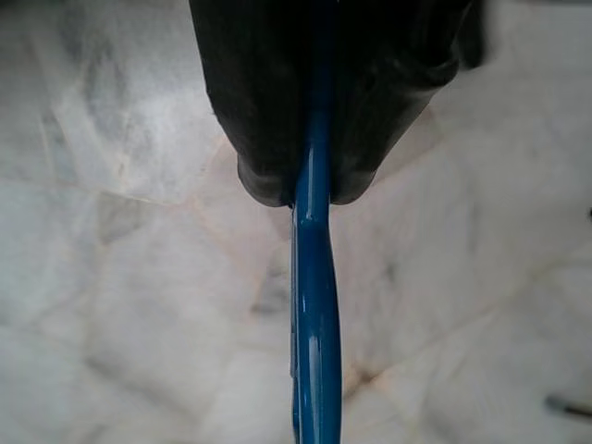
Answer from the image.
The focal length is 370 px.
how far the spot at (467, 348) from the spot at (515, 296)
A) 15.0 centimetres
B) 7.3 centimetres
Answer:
A
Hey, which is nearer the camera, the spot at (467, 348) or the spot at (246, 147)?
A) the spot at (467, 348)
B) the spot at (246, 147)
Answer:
B
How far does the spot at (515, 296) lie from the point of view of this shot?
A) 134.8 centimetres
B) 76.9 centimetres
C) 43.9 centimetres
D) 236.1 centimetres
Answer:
B
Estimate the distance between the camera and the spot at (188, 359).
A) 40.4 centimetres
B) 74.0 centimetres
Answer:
B
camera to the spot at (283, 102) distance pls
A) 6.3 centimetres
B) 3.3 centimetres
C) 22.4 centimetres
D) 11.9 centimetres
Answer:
A
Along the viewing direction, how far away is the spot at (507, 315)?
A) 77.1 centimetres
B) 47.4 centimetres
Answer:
A
